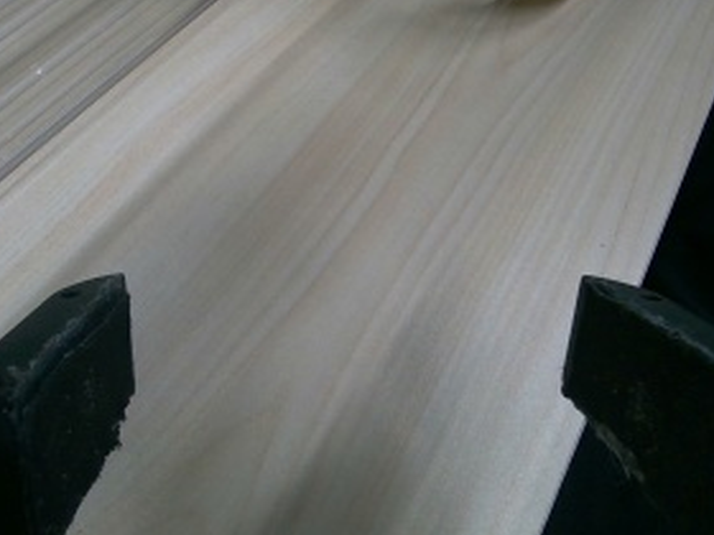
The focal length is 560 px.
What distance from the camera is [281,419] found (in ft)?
0.450

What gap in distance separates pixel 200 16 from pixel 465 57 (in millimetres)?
93

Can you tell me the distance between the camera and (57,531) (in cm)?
6.9

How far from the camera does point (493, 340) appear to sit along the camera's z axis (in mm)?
157

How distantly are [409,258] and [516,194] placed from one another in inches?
1.71

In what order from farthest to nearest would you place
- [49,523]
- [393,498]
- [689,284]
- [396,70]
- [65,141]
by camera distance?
[689,284]
[396,70]
[65,141]
[393,498]
[49,523]

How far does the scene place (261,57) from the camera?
183mm

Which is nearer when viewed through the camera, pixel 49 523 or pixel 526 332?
pixel 49 523

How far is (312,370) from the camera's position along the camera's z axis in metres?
0.144

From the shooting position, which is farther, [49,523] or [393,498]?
[393,498]

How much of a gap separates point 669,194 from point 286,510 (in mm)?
155

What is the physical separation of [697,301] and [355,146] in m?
0.163

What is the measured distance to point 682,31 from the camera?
0.225 m

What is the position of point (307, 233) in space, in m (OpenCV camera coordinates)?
(-0.015, -0.010, 0.160)

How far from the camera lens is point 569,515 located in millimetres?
147

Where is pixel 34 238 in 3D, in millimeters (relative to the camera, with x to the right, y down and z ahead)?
(-88, -8, 142)

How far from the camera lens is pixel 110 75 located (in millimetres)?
169

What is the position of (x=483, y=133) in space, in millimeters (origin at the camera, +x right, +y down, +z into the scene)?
(41, -44, 187)

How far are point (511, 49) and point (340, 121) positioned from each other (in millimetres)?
73

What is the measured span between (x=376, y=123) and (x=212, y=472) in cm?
11.6

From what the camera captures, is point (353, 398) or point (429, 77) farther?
point (429, 77)

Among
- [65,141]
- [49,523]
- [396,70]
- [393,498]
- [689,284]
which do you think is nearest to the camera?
[49,523]

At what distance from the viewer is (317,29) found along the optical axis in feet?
0.631
